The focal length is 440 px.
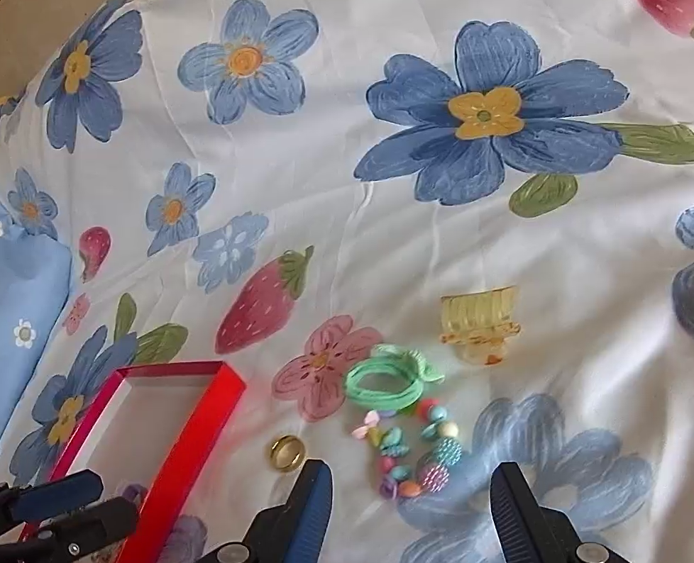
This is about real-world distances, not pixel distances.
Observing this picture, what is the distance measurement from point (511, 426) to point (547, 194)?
0.19 meters

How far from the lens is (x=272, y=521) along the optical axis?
85mm

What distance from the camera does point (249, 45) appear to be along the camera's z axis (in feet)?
1.56

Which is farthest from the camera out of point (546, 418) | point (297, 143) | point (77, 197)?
point (77, 197)

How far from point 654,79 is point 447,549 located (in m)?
0.45

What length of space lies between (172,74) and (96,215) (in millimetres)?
303

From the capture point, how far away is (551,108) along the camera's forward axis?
36.9cm

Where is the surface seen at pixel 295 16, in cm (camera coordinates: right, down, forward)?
(-7.1, -32.2, 45.6)

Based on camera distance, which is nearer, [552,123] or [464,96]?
[552,123]

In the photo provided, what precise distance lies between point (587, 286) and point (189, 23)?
1.793ft

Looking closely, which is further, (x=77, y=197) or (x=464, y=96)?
(x=77, y=197)

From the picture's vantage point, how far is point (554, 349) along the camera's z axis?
196mm

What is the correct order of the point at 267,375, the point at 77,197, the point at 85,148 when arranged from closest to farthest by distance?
1. the point at 267,375
2. the point at 85,148
3. the point at 77,197

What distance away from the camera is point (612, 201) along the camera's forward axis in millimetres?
256

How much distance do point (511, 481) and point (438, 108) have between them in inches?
16.75

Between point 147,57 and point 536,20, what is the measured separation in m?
0.48

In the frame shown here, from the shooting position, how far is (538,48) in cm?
40.0

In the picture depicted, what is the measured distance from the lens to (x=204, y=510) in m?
0.24

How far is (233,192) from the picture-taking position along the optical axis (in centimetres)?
54.7

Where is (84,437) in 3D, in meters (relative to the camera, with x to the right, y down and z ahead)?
(-0.285, 0.148, 0.380)

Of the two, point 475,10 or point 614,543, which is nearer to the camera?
point 614,543

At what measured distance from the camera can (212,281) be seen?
1.617 feet

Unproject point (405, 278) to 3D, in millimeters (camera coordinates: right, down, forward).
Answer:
(40, -2, 297)
